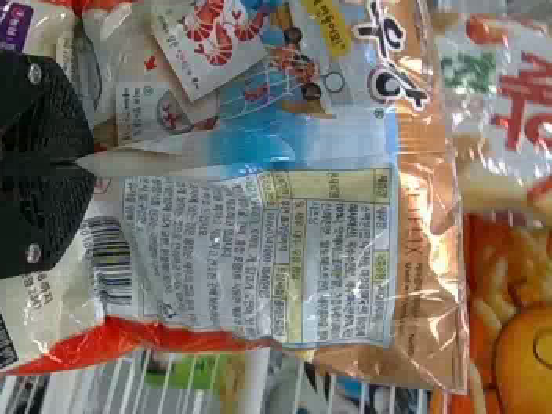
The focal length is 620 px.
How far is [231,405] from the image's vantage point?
58.0 centimetres

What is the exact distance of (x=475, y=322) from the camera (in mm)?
414

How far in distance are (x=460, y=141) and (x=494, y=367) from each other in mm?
146

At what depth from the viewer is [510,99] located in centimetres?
38.7

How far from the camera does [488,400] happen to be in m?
0.39

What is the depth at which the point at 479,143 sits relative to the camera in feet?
1.24

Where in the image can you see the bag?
[262, 242]

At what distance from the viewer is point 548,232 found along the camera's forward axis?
0.41 m

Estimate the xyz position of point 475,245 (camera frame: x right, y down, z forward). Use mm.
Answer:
(145, 28, 445)

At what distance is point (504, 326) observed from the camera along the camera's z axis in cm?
40.0

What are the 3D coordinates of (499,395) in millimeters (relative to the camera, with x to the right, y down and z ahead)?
(140, 118, 389)

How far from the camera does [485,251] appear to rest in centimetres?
43.4
